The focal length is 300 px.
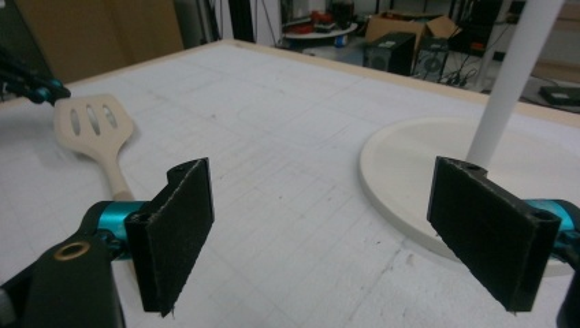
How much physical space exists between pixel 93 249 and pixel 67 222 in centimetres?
25.5

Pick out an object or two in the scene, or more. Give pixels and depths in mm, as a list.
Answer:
- spatula (92, 130): 346 mm

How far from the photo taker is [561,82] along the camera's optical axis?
201.1 cm

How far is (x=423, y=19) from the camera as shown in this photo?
251.0 centimetres

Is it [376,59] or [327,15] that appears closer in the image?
[376,59]

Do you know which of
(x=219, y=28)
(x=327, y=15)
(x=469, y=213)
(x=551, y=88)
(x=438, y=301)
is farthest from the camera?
(x=327, y=15)

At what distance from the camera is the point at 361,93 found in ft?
1.476

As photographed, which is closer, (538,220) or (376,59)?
(538,220)

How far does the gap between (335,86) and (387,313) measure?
0.362 meters

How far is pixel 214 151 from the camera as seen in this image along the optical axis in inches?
13.34

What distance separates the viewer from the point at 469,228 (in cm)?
8.2

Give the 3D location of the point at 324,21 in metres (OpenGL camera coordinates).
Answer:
(0.346, 1.415, -2.944)

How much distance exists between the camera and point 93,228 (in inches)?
2.84

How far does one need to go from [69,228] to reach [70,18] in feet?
5.866

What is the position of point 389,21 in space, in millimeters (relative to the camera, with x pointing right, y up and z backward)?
(821, 1180, -2449)

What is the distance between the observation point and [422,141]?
31.6cm

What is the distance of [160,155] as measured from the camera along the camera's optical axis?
1.111 feet

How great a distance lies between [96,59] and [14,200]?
1.743 meters
